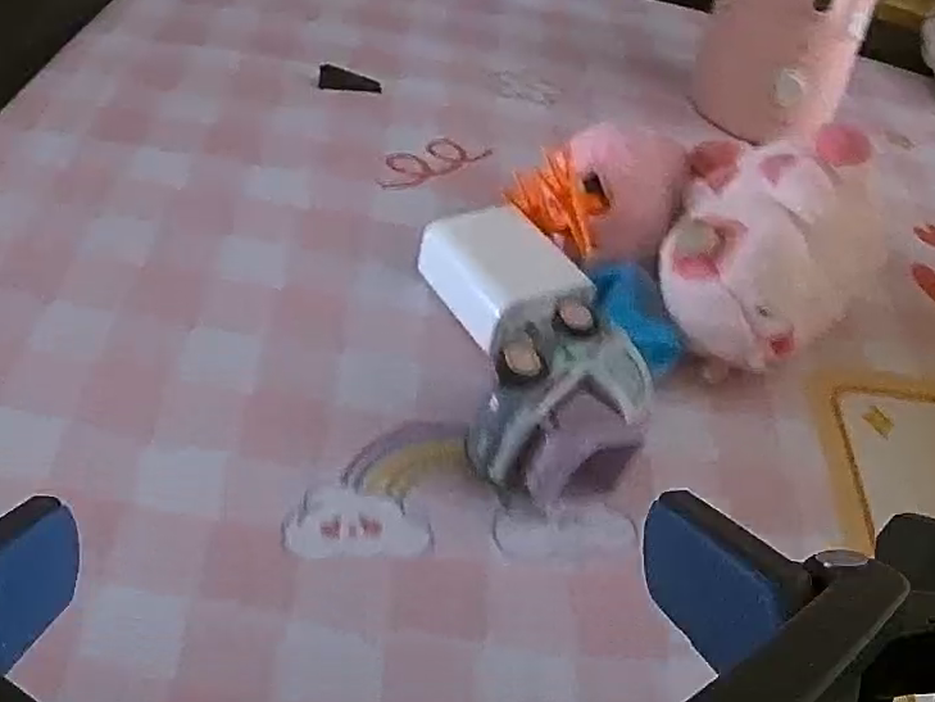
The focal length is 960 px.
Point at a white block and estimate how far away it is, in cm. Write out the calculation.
Pixel: (496, 273)
Edge pixels: (444, 305), (539, 232)
Span in pixels = √((539 − 444)² + (305 − 232)²) = 120 px
Actual span ≈ 4.5 cm
Distance from the camera = focal length × actual span ÷ span in pixels = 960 × 4.5 ÷ 120 = 36.0 cm
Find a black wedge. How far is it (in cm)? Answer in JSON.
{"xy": [348, 78], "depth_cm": 47.7}
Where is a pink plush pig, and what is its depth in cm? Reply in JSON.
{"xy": [767, 263], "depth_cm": 30.9}
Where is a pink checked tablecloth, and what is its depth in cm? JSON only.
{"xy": [171, 288], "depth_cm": 34.4}
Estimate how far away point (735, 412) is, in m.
0.328
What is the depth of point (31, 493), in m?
0.266
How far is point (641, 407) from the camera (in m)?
0.279
